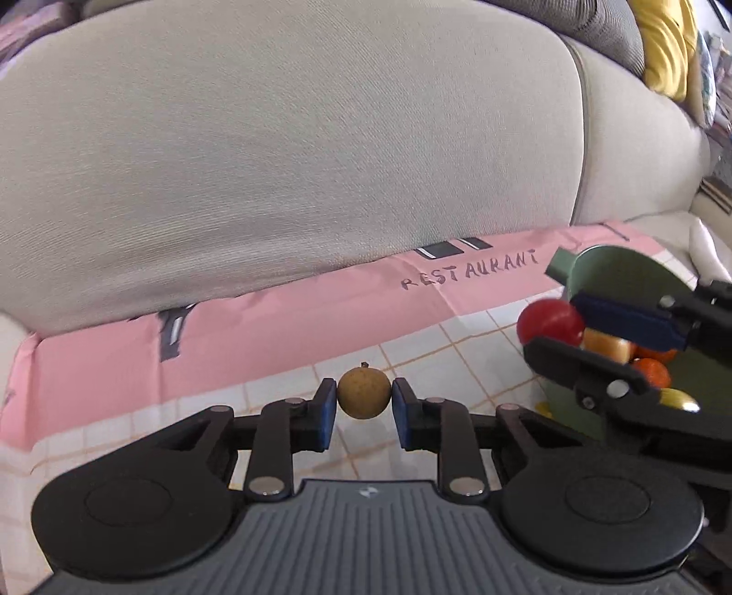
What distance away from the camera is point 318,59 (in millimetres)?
227

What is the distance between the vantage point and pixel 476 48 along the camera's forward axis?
269mm

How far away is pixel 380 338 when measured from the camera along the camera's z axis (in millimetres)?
240

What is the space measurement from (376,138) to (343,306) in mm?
150

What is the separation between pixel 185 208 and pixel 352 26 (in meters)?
0.213

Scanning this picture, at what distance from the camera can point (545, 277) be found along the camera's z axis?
0.303 metres

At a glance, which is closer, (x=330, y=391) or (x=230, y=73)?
(x=330, y=391)

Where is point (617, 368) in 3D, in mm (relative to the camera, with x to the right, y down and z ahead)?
(81, 21, 88)

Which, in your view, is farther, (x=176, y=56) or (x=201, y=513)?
(x=176, y=56)

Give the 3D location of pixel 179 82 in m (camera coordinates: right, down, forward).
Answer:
(-0.147, -0.174, 0.194)

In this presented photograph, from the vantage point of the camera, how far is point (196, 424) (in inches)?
3.33

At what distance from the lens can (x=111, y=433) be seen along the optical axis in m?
0.171

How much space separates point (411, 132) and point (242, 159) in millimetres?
153

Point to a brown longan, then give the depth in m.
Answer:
[364,392], 0.141 m

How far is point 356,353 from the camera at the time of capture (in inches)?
9.08

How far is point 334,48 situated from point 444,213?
19.8 cm

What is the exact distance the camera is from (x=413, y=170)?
11.90 inches

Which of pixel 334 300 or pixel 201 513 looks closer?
pixel 201 513
